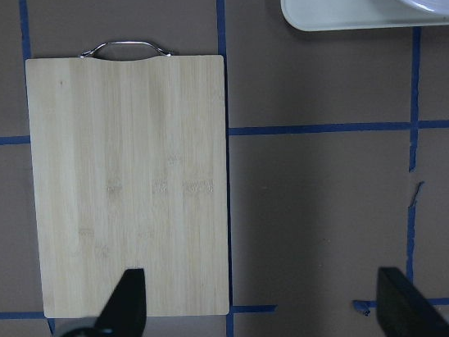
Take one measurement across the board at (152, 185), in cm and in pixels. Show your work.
True size: about 23.7 cm
Opposite edges: (34, 188), (225, 184)
Size in the image = sqrt((225 - 34)^2 + (188 - 184)^2) = 191 px
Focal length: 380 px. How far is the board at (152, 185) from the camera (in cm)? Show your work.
Depth = focal length * true size / size in the image = 380 * 23.7 / 191 = 47.2 cm
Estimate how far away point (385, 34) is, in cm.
46.5
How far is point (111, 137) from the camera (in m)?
0.464
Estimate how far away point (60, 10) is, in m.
0.459
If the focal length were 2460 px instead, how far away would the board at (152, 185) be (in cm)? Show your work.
Depth = focal length * true size / size in the image = 2460 * 23.7 / 191 = 305.2 cm
